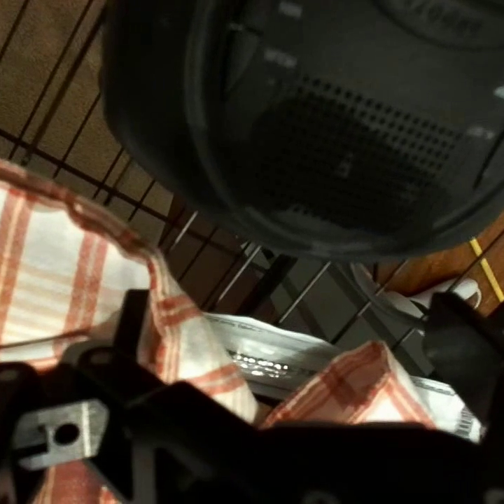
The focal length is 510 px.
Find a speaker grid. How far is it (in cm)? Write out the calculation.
Pixel: (353, 141)
Edges: (328, 222), (371, 97)
Size in pixels = √((371 - 328)² + (222 - 97)²) = 132 px
Physical size ≈ 3.4 cm
Distance = focal length · physical size / size in pixels = 510 · 3.4 / 132 = 13.1 cm
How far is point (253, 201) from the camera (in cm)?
13.4
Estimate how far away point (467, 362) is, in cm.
13.5
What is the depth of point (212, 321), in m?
0.207
